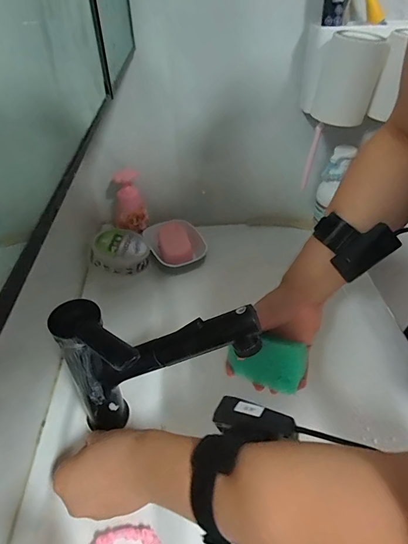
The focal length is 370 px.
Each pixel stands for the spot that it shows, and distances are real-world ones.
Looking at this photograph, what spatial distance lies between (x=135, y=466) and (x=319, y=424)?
1.007 ft

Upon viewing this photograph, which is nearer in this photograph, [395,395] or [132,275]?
[395,395]

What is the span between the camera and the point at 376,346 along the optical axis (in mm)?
518

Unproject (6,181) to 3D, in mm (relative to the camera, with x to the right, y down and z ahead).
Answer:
(-410, -188, 773)

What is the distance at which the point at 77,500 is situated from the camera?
1.088ft

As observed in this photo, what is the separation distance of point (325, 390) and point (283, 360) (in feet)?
0.501

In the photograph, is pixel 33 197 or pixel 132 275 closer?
pixel 132 275

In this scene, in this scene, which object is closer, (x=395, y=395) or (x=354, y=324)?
(x=395, y=395)

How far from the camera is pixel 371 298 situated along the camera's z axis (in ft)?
1.732

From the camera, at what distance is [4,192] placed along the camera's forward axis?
0.777 m

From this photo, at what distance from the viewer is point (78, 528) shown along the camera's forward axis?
362mm

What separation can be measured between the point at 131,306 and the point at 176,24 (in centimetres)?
45.3

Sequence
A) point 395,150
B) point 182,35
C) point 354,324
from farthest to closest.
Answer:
point 182,35, point 354,324, point 395,150

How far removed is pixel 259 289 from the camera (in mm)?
647

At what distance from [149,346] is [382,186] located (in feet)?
0.978

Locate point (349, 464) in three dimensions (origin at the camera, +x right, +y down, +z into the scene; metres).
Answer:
(0.089, 0.118, 0.228)

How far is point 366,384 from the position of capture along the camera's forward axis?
512 mm

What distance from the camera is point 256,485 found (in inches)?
9.43

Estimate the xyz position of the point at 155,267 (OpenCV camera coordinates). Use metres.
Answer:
(-0.081, -0.007, 0.624)

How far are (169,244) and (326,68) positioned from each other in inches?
13.99

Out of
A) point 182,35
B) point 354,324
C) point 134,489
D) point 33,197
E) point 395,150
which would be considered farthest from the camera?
point 33,197

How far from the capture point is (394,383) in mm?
490

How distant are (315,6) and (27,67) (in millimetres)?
504
